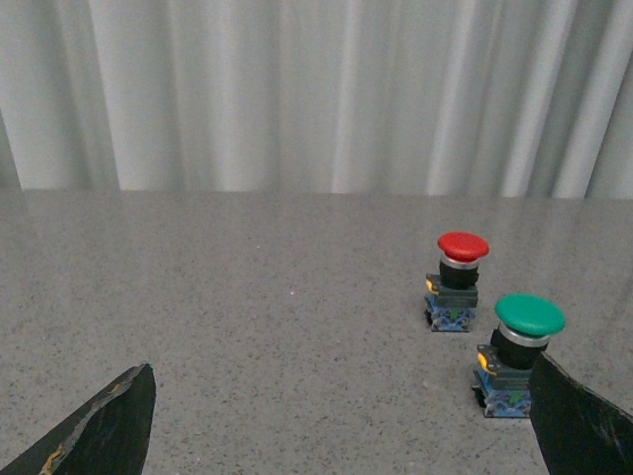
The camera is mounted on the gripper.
[INFO] object width the red button near (460, 247): 1.4 inches
[INFO] the red button near (460, 247)-the green-capped button near (529, 315) closer to camera: the green-capped button
